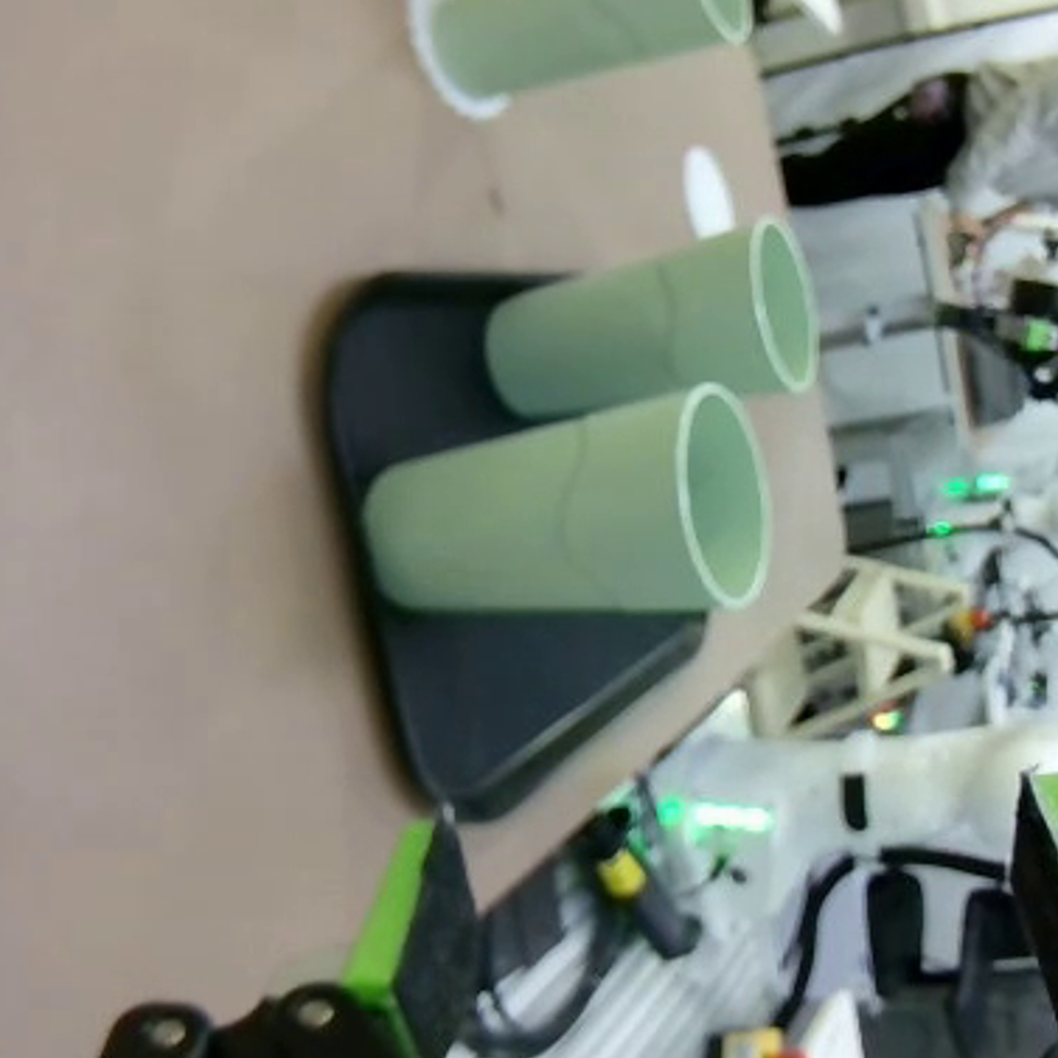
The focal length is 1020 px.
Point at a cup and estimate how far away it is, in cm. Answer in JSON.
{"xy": [630, 509], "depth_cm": 36.4}
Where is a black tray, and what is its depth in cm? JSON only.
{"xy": [498, 694], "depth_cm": 50.5}
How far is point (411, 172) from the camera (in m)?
0.501
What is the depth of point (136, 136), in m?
0.343
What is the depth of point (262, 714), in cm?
36.9
